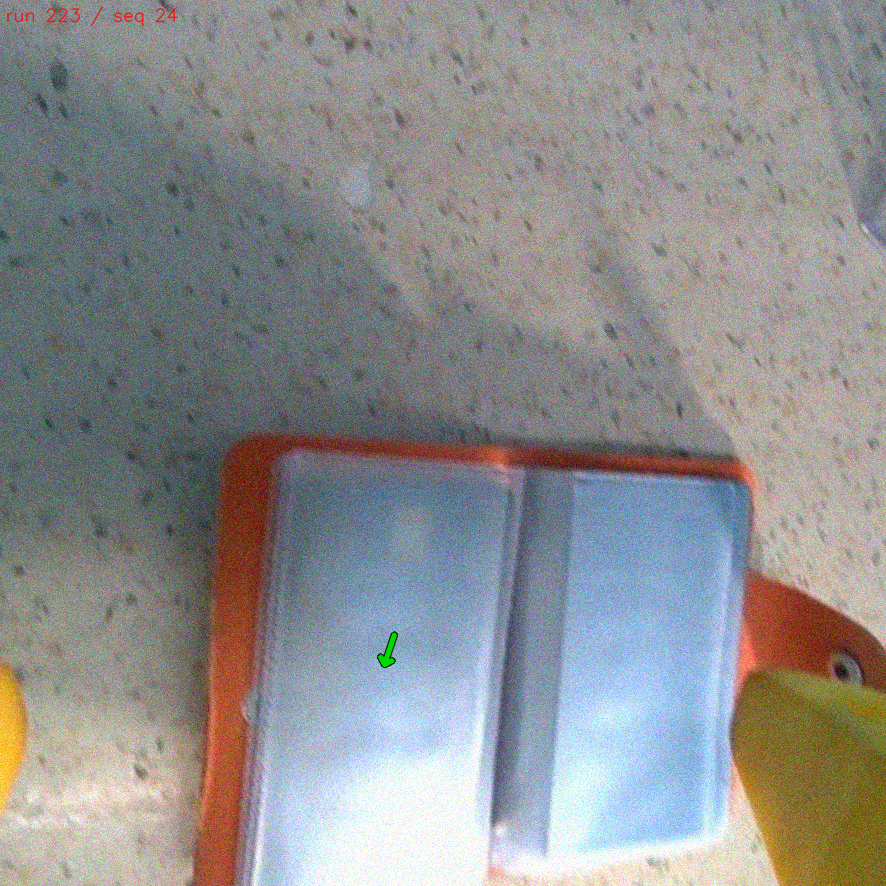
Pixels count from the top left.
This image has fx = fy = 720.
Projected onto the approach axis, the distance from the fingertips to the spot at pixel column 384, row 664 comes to 0.042 m.
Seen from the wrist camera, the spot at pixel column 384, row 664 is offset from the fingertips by 0.002 m right.
